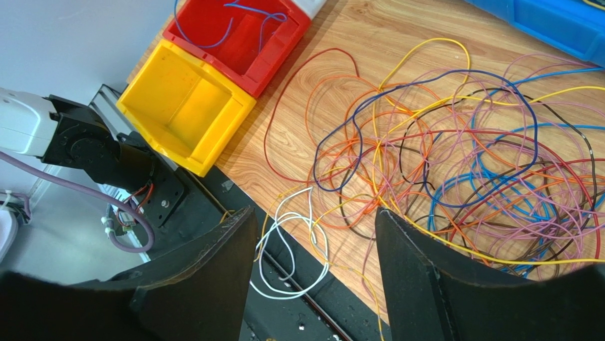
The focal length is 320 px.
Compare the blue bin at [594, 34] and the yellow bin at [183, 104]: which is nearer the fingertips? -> The blue bin
